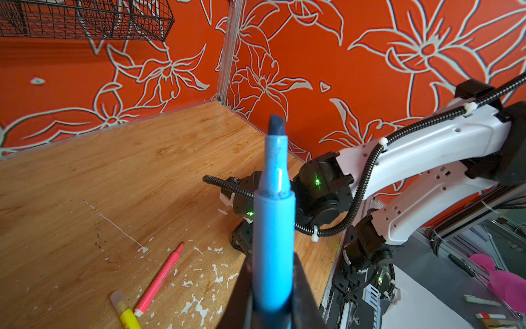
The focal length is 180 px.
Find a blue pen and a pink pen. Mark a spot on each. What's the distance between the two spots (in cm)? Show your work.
Blue pen: pixel (274, 198), depth ~ 6.3 cm
Pink pen: pixel (154, 288), depth ~ 32.1 cm
Gap across the image ~ 28.3 cm
Depth gap = 32.1 - 6.3 = 25.8 cm
Distance = sqrt(gap across the image**2 + depth gap**2) = sqrt(28.3**2 + 25.8**2) = 38.3 cm
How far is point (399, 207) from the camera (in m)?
0.359
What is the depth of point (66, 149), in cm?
46.2
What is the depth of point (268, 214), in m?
0.063
